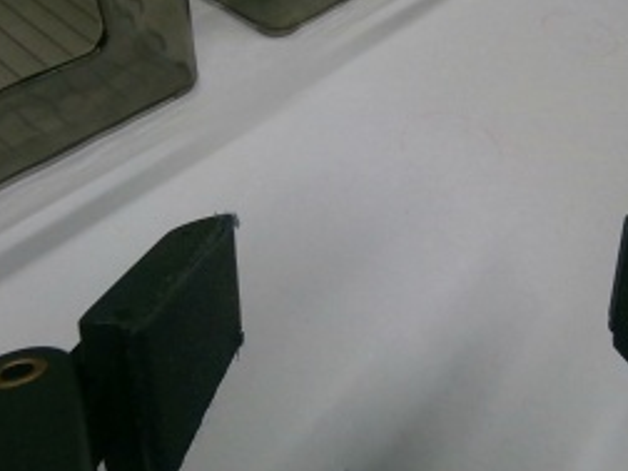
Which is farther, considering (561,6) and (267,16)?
(561,6)

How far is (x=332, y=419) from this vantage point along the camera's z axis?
14.1 centimetres

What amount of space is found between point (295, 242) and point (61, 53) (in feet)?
0.414

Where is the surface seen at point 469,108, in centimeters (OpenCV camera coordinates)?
(6.5, -5.3, 21.9)

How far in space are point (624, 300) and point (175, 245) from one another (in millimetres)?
75

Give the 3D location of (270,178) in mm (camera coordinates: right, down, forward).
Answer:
(-14, -20, 190)

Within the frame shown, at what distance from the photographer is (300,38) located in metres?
0.241

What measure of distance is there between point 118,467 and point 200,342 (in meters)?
0.019

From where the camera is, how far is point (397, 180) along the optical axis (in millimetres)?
192

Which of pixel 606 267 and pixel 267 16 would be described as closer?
pixel 606 267

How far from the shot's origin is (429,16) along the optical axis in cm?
25.9

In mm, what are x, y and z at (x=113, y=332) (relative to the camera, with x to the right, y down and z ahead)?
(-23, 11, 68)

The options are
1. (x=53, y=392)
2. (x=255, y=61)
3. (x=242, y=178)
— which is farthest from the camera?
(x=255, y=61)

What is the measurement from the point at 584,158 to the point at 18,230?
0.200 m

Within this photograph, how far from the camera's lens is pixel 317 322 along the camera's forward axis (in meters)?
0.158

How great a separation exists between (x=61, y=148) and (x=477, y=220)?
14.1 cm

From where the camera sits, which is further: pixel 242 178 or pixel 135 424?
pixel 242 178

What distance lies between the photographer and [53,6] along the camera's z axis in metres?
0.238

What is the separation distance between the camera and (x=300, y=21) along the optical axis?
241 mm

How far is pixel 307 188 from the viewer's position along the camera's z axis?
189 millimetres

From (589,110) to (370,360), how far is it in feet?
0.508

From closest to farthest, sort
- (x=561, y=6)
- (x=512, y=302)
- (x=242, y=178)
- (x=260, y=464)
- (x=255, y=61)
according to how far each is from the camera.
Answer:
(x=260, y=464) < (x=512, y=302) < (x=242, y=178) < (x=255, y=61) < (x=561, y=6)

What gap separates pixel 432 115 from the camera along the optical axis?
0.706ft
